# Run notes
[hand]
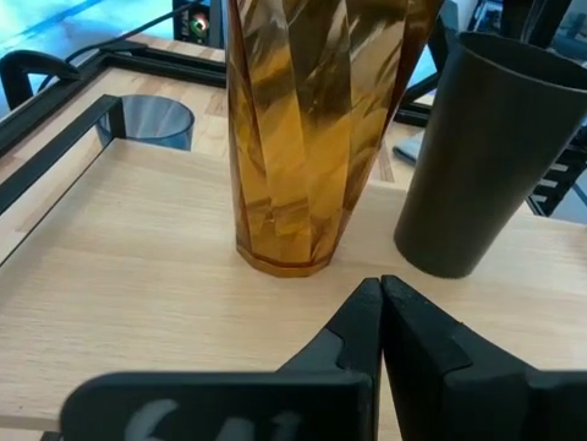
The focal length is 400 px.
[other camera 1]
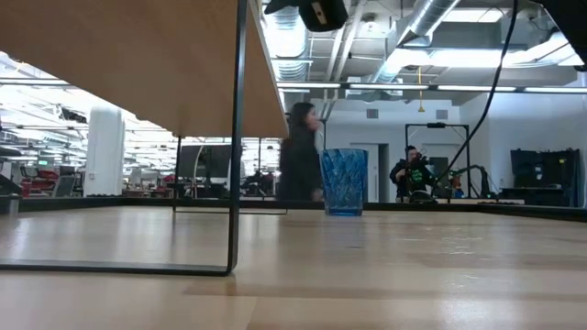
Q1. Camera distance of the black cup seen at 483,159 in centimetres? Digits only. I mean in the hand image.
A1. 19.5

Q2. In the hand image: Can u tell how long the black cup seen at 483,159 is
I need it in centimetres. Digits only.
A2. 14.5

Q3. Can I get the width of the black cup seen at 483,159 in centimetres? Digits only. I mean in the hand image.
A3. 6.7

